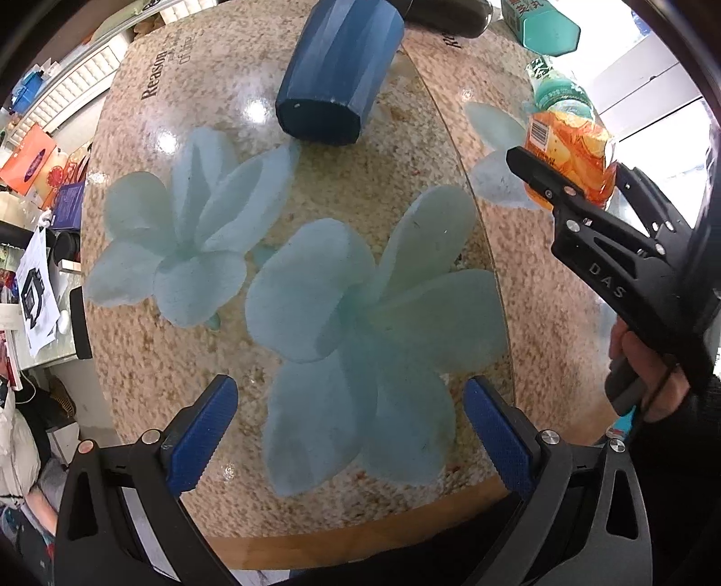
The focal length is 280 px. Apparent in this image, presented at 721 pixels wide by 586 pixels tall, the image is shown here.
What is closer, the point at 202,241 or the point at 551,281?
the point at 202,241

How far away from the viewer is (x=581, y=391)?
7.67 inches

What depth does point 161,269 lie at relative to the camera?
0.16m

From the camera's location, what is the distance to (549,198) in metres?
0.11

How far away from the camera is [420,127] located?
0.18m

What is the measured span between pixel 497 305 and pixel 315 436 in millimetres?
158

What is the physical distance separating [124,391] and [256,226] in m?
0.17

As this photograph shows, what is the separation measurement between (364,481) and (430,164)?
23.7 centimetres

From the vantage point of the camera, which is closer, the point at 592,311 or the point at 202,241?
the point at 202,241

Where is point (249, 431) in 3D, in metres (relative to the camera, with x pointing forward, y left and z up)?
(0.163, 0.072, -0.090)

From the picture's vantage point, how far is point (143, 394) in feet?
0.51

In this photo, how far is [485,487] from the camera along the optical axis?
18.1cm

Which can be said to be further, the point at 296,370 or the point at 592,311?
the point at 592,311

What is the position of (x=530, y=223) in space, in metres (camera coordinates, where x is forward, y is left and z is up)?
(0.190, -0.146, 0.063)

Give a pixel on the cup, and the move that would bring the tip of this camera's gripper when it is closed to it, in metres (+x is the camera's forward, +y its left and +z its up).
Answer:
(334, 75), offset (-0.011, 0.011, 0.163)

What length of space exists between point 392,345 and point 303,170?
0.430 feet

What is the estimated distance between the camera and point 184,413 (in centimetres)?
7.7

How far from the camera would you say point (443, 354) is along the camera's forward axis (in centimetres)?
17.9
